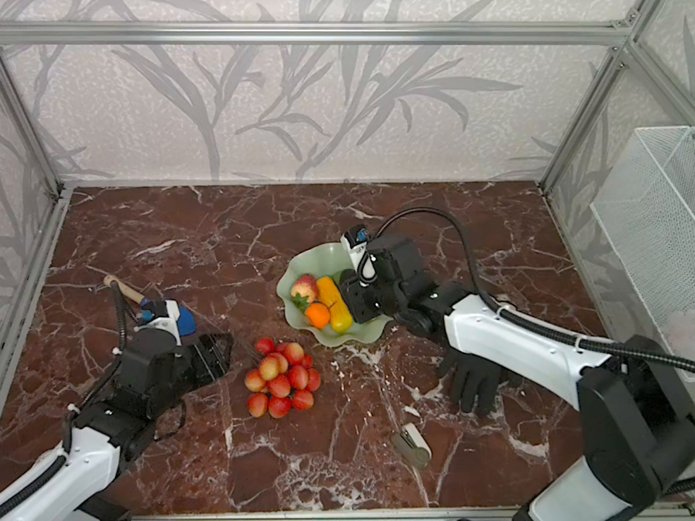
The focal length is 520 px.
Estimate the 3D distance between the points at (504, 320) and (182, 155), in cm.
83.9
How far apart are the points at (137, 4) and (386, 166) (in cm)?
65.3
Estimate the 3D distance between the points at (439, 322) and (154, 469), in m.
0.519
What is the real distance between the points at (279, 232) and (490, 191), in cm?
52.0
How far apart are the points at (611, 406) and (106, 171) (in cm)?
109.8
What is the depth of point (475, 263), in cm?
110.1
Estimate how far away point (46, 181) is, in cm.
123.3
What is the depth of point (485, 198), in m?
1.220
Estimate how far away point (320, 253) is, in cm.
104.4
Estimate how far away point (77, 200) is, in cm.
121.9
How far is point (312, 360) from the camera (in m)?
0.938
